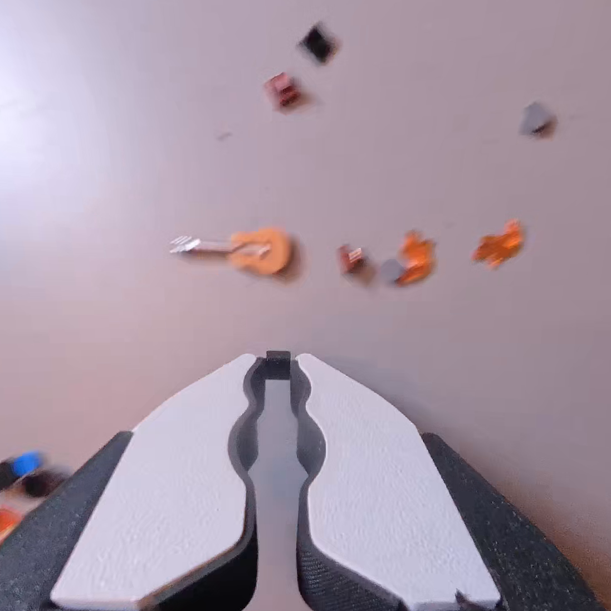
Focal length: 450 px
Measured from the camera, the point at (39, 418) is 16.0cm away.
Relative to the camera, the point at (11, 430) sits at a depth of 16.0cm.
The scene depth at the point at (551, 495) is 14.8cm.
Of the point at (610, 91) and the point at (436, 548), nearest the camera position is the point at (436, 548).
Looking through the camera, the point at (209, 185) is about 16.4cm away.
In camera coordinates, the point at (167, 39) has a depth of 16.8cm.
A straight line from the point at (39, 418) to the point at (436, 548) would be 15.5cm long.
